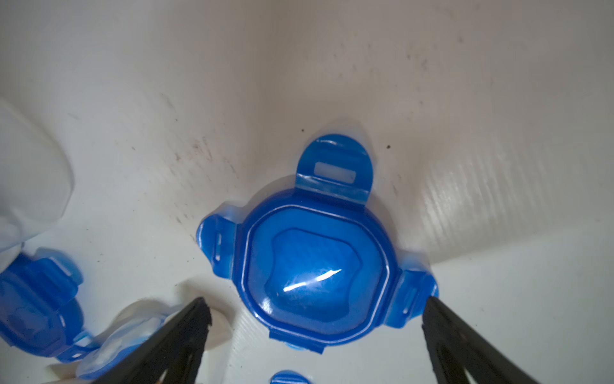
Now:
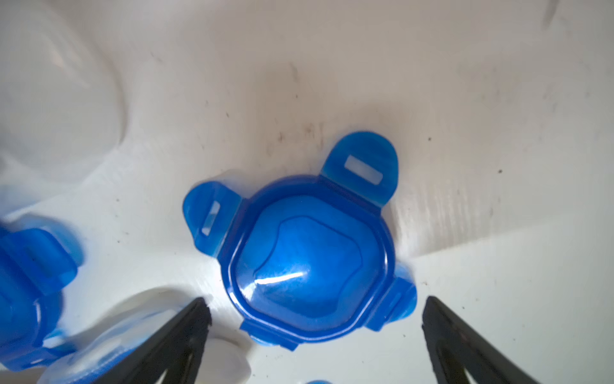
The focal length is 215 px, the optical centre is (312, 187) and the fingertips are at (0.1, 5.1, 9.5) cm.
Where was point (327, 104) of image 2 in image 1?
[203, 120]
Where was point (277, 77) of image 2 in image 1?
[158, 108]
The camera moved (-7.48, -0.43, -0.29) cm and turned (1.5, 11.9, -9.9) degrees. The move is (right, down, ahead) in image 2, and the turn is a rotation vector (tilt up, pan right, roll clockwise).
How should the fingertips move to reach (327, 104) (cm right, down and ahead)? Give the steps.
Match in image 1: (203, 120)
Lens distortion: small
Corrected for the turn = (203, 120) rotated by (-1.5, -11.9, 9.9) degrees = (156, 93)
Parallax in x = 156 - 327 = -171 px
Pixels from centre = 156 - 312 = -156 px
Depth = (focal length · move right - pixels from centre · move ahead) / parallax = (215 · (-7.48) - (-156) · (-0.29)) / (-171) = (-1608.2 - 45.24) / (-171) = -1653.44 / (-171) = 9.7 cm
Right of the camera ≈ 0.7 cm
Down from the camera ≈ -3.5 cm
Offset = (right, down, depth) - fingertips = (0.7, -3.5, 9.7) - (0.1, 5.1, 9.5) = (0.6, -8.6, 0.2) cm
Between the fingers? no
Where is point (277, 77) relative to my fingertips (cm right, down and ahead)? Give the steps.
Match in image 1: (158, 108)
Lens distortion: small
Corrected for the turn = (158, 108) rotated by (-1.5, -11.9, 9.9) degrees = (100, 66)
Parallax in x = 100 - 277 = -177 px
Pixels from centre = 100 - 312 = -212 px
Depth = (focal length · move right - pixels from centre · move ahead) / parallax = (215 · (-7.48) - (-212) · (-0.29)) / (-177) = (-1608.2 - 61.48) / (-177) = -1669.68 / (-177) = 9.4 cm
Right of the camera ≈ -1.5 cm
Down from the camera ≈ -4.5 cm
Offset = (right, down, depth) - fingertips = (-1.5, -4.5, 9.4) - (0.1, 5.1, 9.5) = (-1.6, -9.6, -0.1) cm
Between the fingers? no
